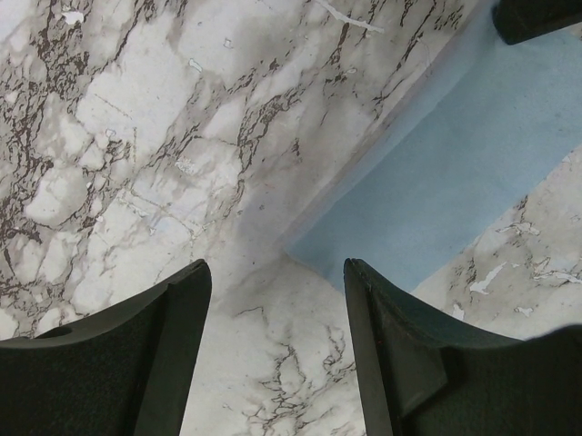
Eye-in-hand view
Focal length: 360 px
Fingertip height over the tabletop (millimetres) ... 27
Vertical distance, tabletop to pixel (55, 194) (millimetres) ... 0
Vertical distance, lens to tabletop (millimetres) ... 165
